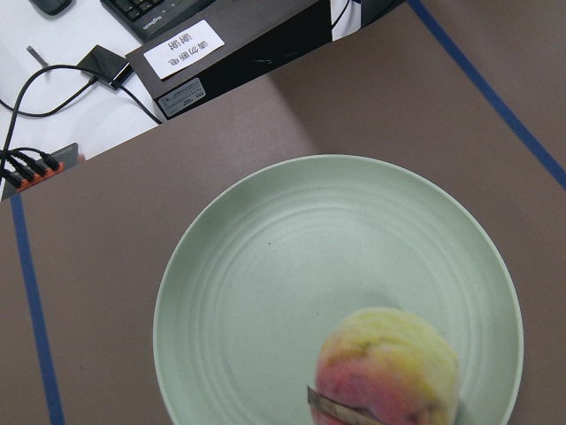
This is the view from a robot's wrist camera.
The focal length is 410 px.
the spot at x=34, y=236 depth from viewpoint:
13.6 inches
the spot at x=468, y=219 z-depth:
10.5 inches
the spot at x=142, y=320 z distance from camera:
12.0 inches
